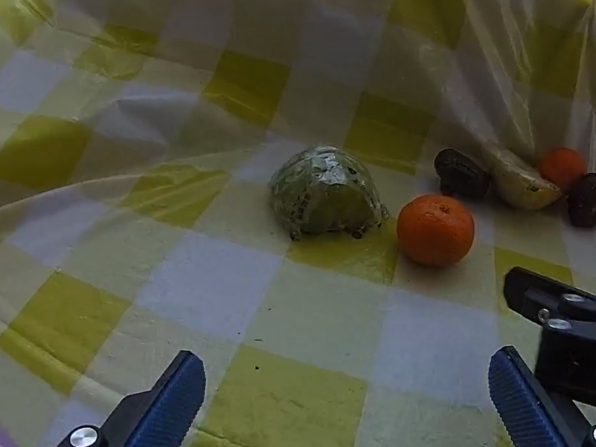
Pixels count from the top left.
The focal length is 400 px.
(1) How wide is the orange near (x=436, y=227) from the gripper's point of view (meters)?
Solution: 0.041 m.
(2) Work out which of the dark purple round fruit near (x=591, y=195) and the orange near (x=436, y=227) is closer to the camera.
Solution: The orange.
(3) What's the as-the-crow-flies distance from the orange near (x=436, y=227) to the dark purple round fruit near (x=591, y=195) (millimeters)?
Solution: 149 mm.
